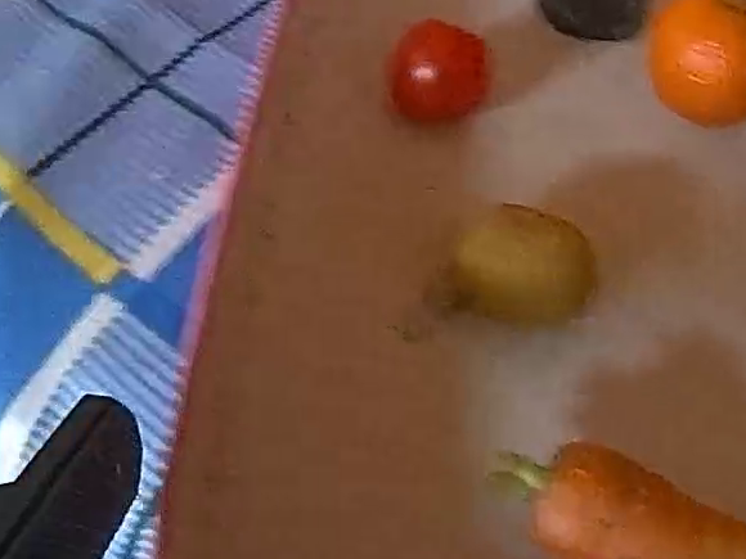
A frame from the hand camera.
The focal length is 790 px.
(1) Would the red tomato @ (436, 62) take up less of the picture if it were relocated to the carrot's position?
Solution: no
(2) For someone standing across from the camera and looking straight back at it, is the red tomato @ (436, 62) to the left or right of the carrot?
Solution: right
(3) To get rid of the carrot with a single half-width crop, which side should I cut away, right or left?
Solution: right
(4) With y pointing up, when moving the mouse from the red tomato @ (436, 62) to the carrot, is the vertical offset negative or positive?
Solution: negative
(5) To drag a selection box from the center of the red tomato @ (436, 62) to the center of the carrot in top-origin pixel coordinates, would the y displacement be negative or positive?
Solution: positive
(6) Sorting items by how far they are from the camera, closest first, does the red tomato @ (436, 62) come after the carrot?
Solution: yes
